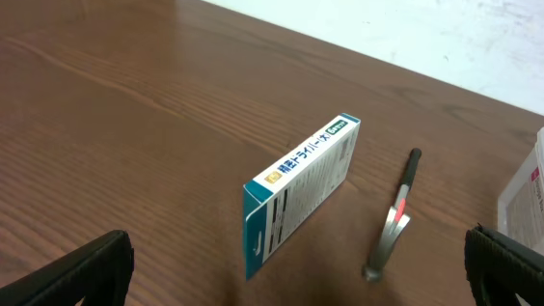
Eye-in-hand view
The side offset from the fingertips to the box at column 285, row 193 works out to 1.7 centimetres left.
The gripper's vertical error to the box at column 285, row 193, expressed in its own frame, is 6.3 centimetres down.
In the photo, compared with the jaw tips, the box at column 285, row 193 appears higher.
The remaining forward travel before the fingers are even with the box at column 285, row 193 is 10.9 centimetres.
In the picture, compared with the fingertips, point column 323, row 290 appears lower.
